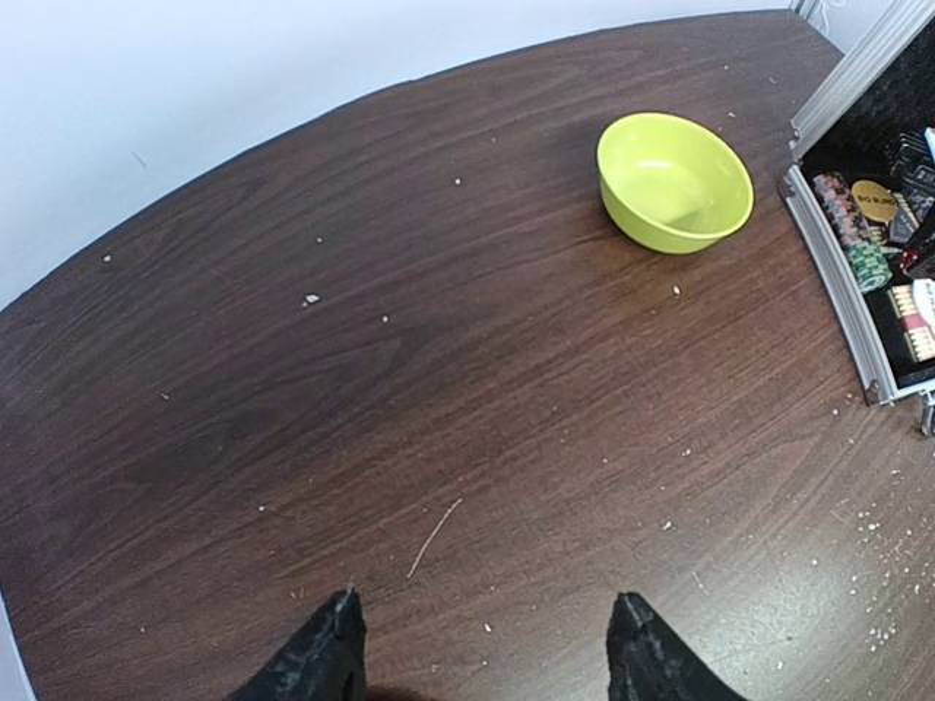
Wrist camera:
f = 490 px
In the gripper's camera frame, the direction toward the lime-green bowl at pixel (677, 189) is up.
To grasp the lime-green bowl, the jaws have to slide right.
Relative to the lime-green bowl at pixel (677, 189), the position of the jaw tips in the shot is lower.
